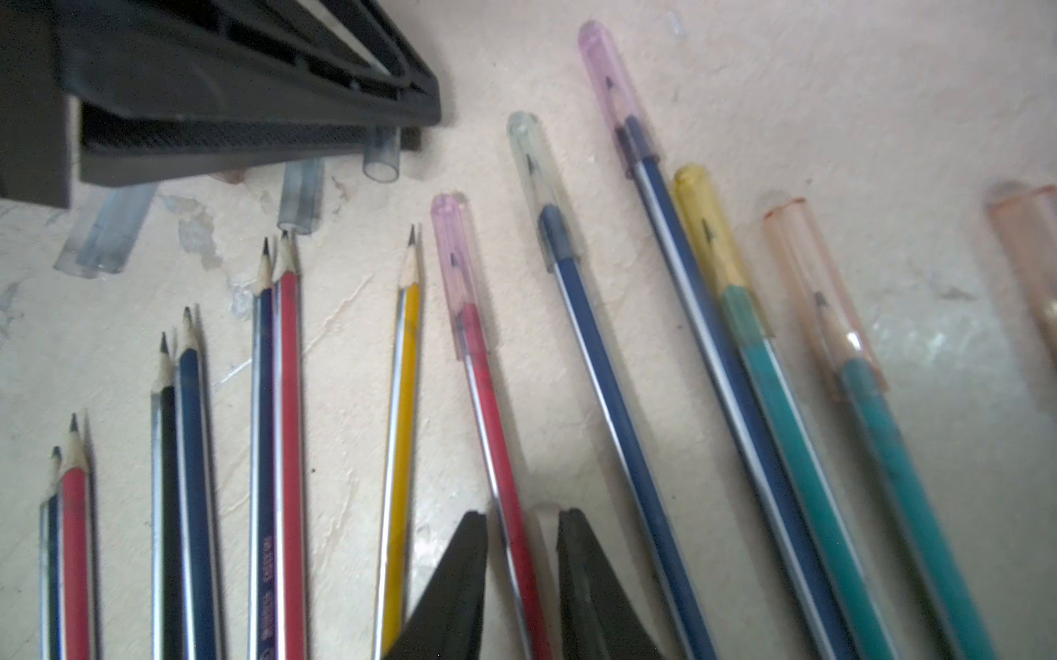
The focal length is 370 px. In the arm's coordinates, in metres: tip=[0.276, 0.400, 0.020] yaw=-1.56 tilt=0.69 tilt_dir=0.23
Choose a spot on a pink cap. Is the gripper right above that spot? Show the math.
Pink cap: at (453, 248)
Spot straight below the gripper: (525, 537)
Error right in the picture: about -0.022 m
Error up in the picture: about 0.075 m
Picture right, in the arm's axes = (cos(yaw), sin(yaw)) = (cos(-1.56), sin(-1.56)) = (0.011, -1.000)
Picture up, in the arm's axes = (-sin(yaw), cos(yaw)) = (1.000, 0.011)
Move = error right * picture right + error up * picture up = -0.022 * (0.011, -1.000) + 0.075 * (1.000, 0.011) = (0.075, 0.023) m
Target = tip + move = (0.276, 0.400) + (0.075, 0.023) = (0.351, 0.423) m
Length of the move = sqrt(0.075^2 + 0.023^2) = 0.078 m
Lined up (within 0.02 m)? 0.078 >= 0.02, so no
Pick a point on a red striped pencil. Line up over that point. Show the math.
Red striped pencil: at (292, 638)
Spot straight below the gripper: (525, 537)
Error right in the picture: about -0.065 m
Error up in the picture: about -0.028 m
Picture right, in the arm's axes = (cos(yaw), sin(yaw)) = (cos(-1.56), sin(-1.56)) = (0.011, -1.000)
Picture up, in the arm's axes = (-sin(yaw), cos(yaw)) = (1.000, 0.011)
Move = error right * picture right + error up * picture up = -0.065 * (0.011, -1.000) + (-0.028) * (1.000, 0.011) = (-0.029, 0.065) m
Target = tip + move = (0.276, 0.400) + (-0.029, 0.065) = (0.247, 0.465) m
Length of the move = sqrt((-0.029)^2 + 0.065^2) = 0.071 m
Lined up already (within 0.02 m)? 0.071 >= 0.02, so no
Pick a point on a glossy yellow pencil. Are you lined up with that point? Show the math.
Glossy yellow pencil: at (409, 298)
Spot straight below the gripper: (525, 537)
Error right in the picture: about -0.035 m
Error up in the picture: about 0.060 m
Picture right, in the arm's axes = (cos(yaw), sin(yaw)) = (cos(-1.56), sin(-1.56)) = (0.011, -1.000)
Picture up, in the arm's axes = (-sin(yaw), cos(yaw)) = (1.000, 0.011)
Move = error right * picture right + error up * picture up = -0.035 * (0.011, -1.000) + 0.060 * (1.000, 0.011) = (0.060, 0.036) m
Target = tip + move = (0.276, 0.400) + (0.060, 0.036) = (0.336, 0.436) m
Length of the move = sqrt(0.060^2 + 0.036^2) = 0.070 m
Lined up (within 0.02 m)? 0.070 >= 0.02, so no
